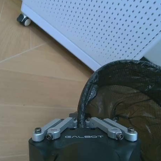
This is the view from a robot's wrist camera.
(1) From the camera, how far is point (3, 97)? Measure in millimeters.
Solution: 406 mm, roughly.
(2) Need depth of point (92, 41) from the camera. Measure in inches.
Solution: Approximately 21.8 in.
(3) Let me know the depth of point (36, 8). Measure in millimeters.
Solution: The camera is 597 mm from point (36, 8).
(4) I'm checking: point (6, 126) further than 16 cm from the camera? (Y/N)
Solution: Y.
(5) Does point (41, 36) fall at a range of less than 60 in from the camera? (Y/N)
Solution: Y.
